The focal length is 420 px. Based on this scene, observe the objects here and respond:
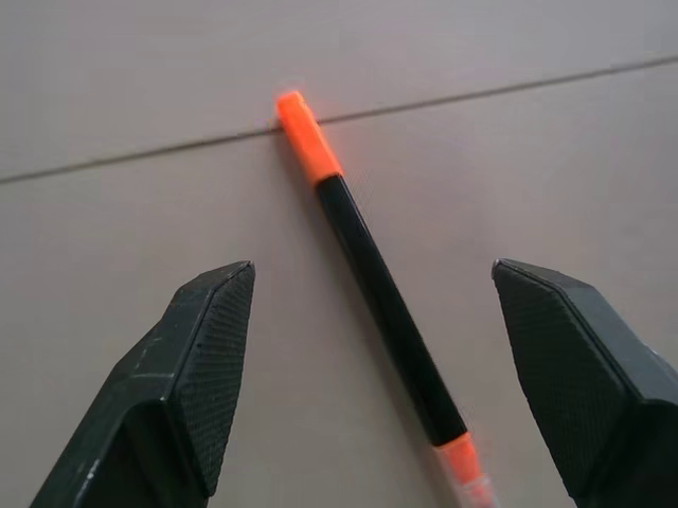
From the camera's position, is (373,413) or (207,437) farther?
(373,413)

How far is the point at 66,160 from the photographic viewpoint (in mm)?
139

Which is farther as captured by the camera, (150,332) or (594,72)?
(594,72)

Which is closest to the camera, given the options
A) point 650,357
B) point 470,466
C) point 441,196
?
point 650,357

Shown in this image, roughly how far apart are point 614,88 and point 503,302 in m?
0.122

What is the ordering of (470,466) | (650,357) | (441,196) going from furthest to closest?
(441,196) → (470,466) → (650,357)

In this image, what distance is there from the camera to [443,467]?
0.388 ft

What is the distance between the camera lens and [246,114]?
149 mm

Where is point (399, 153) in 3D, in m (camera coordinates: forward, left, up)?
(0.148, -0.021, 0.036)

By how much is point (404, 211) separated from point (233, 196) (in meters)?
0.058

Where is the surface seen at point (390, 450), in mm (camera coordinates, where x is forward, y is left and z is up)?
(119, -14, -57)

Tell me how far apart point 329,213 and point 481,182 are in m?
0.055

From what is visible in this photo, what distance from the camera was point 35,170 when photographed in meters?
0.137

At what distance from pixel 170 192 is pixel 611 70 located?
0.579ft

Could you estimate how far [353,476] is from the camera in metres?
0.115

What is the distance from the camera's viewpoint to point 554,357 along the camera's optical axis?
0.235 feet

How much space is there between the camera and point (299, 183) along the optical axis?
0.142 meters

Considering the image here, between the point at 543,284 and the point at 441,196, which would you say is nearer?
the point at 543,284

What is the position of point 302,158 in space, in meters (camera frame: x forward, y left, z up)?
(0.142, 0.013, 0.033)

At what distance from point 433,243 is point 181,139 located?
9.5 centimetres

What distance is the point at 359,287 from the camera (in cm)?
13.2

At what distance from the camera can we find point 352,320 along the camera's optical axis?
5.09 inches

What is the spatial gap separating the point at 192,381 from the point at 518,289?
0.219 ft
